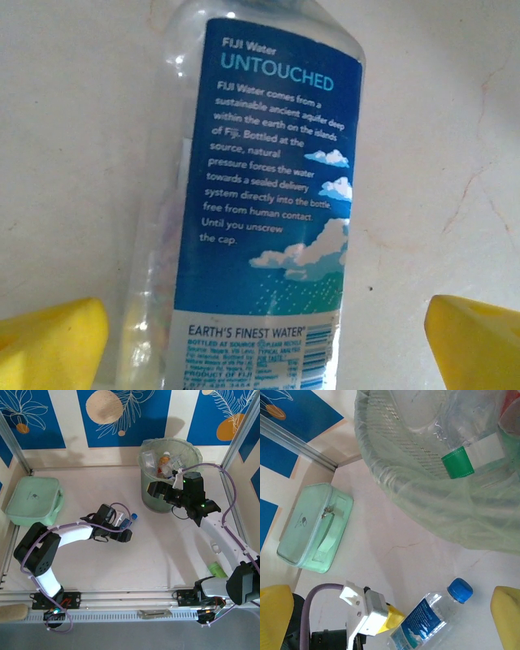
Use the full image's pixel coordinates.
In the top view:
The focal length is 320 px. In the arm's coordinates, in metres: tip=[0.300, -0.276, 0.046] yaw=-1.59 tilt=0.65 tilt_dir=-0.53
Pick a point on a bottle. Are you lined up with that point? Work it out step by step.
Bottle: pixel (268, 187)
Spot straight below the gripper: (265, 313)
Offset right in the image ~ -0.009 m
Offset up in the image ~ 0.033 m
Image right, in the arm's axes = (cos(yaw), sin(yaw)) = (cos(-1.59), sin(-1.59)) = (-0.019, -1.000)
Image up, in the arm's axes = (-sin(yaw), cos(yaw)) = (1.000, -0.019)
Move = offset right * image right + offset up * image up = -0.009 * (-0.019, -1.000) + 0.033 * (1.000, -0.019) = (0.033, 0.008) m
New position = tip + move = (0.300, -0.276) + (0.033, 0.008) = (0.333, -0.268) m
Length of the move = sqrt(0.033**2 + 0.008**2) = 0.034 m
Lined up (within 0.02 m)? 0.034 >= 0.02, so no
